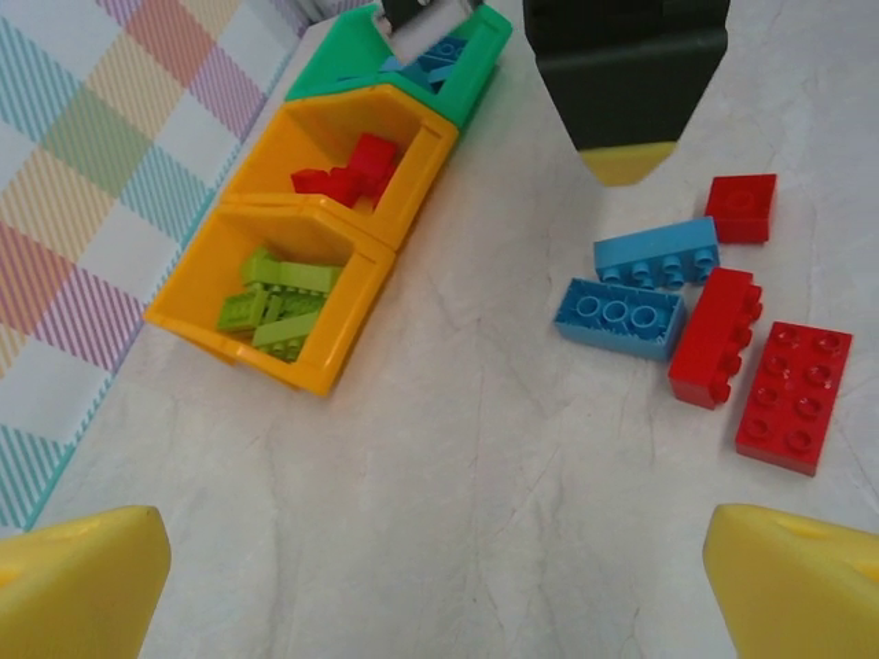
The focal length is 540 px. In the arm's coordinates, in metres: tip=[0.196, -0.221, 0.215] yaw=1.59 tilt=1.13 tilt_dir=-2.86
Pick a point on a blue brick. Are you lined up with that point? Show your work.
Blue brick: at (621, 319)
Spot straight below the gripper: (655, 633)
Offset right in the picture ≈ 0.021 m, ignoring height (the point only appears left of the landing spot because of the viewpoint)
Offset up in the picture ≈ 0.148 m
Picture right, in the arm's axes = (cos(yaw), sin(yaw)) = (cos(1.59), sin(1.59)) = (-0.019, 1.000)
Picture up, in the arm's axes = (-sin(yaw), cos(yaw)) = (-1.000, -0.019)
Move = offset right * picture right + offset up * picture up = 0.021 * (-0.019, 1.000) + 0.148 * (-1.000, -0.019) = (-0.148, 0.018) m
Target = tip + move = (0.196, -0.221) + (-0.148, 0.018) = (0.048, -0.203) m
Length of the move = sqrt((-0.148)^2 + 0.018^2) = 0.149 m
Lined up (within 0.02 m)? 0.149 >= 0.02, so no
